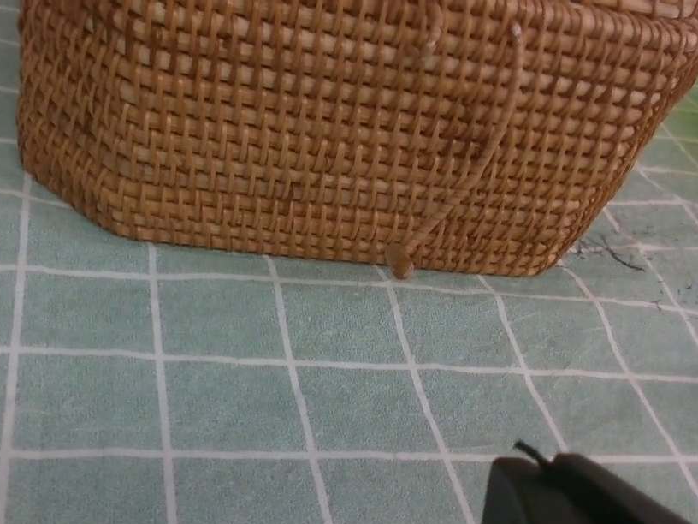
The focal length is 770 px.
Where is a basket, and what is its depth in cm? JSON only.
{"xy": [406, 133], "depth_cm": 28.0}
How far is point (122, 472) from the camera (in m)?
0.25
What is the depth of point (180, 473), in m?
0.25
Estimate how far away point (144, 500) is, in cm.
24.0
